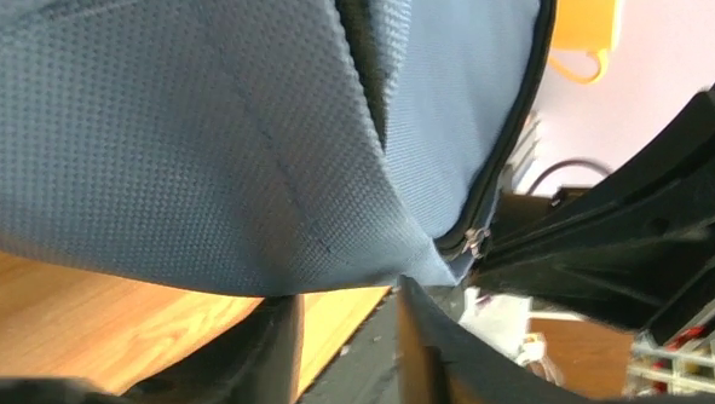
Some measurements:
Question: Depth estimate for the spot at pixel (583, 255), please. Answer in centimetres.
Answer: 21.8 centimetres.

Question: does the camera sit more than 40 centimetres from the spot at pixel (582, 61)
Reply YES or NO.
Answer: YES

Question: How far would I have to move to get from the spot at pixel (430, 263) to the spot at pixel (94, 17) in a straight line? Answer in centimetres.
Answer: About 9.6 centimetres apart.

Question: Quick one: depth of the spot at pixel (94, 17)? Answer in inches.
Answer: 2.6 inches, roughly.

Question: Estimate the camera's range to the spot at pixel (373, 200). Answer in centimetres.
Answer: About 9.6 centimetres.

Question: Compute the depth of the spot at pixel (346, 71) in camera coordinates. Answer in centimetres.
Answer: Roughly 7.5 centimetres.

